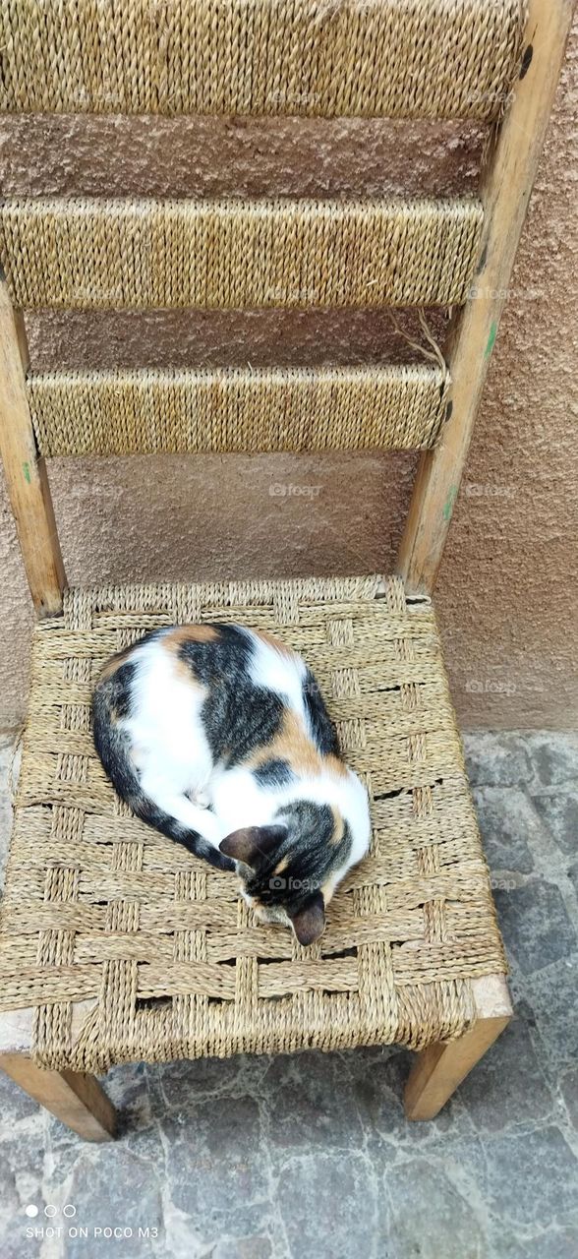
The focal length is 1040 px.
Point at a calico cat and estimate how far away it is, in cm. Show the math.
Location: (236, 764)
Edge pixels: (140, 641), (334, 890)
Size in the image = sqrt((334 - 140)^2 + (890 - 641)^2) = 316 px
Real size: about 25.0 cm
Distance = focal length * real size / size in the image = 1040 * 25.0 / 316 = 82.3 cm
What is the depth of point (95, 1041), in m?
0.71
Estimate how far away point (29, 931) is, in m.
0.75
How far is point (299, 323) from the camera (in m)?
0.88
